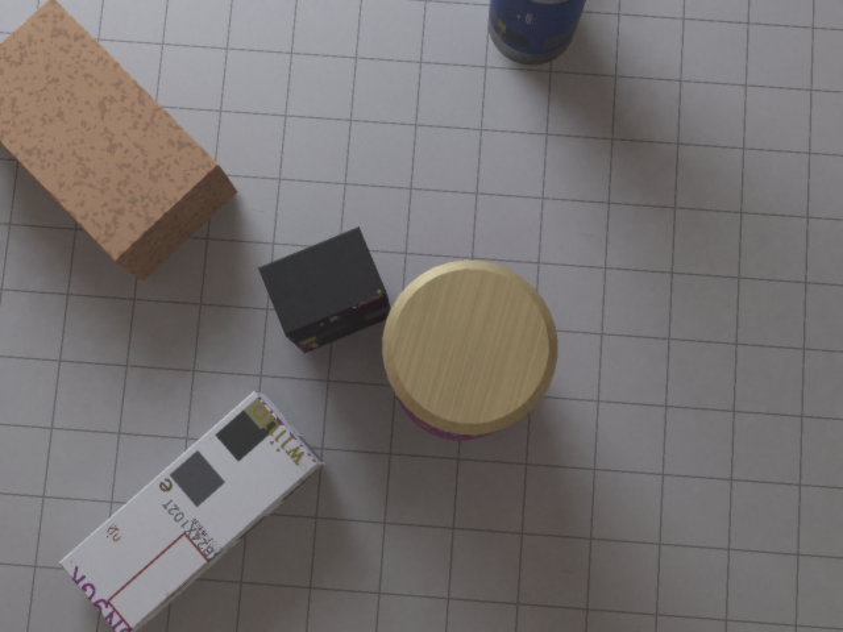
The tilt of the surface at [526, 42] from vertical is 0°.
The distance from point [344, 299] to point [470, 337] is 7 cm.
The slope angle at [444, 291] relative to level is 0°.
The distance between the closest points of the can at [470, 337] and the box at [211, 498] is 4 cm.
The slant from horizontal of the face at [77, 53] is 0°.
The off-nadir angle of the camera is 8°.
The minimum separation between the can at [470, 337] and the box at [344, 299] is 1 cm.
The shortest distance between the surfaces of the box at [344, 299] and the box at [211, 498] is 3 cm.
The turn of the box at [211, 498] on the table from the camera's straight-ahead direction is 50°.
